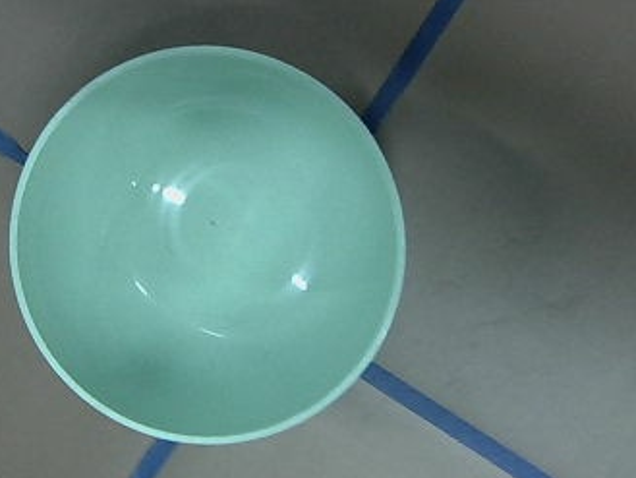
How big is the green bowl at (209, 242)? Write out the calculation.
Physical size ≈ 14.9 cm
Edge pixels: (207, 47), (207, 444)
Apparent size = 444 - 47 = 397 px
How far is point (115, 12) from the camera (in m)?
0.388
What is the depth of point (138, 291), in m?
0.379
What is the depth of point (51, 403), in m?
0.420
